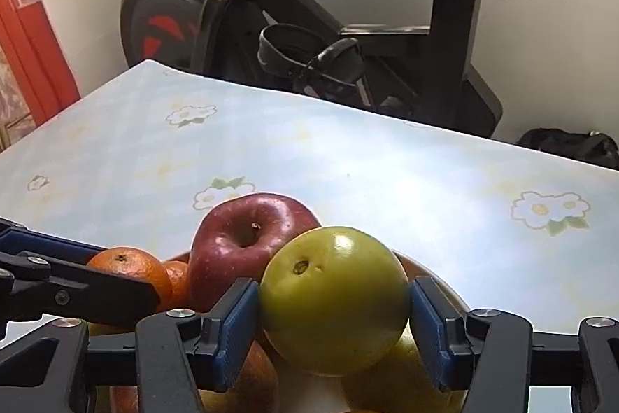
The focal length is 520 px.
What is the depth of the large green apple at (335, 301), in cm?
14.0
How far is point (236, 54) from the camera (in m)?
0.923
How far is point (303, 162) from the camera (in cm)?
35.6
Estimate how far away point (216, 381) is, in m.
0.094
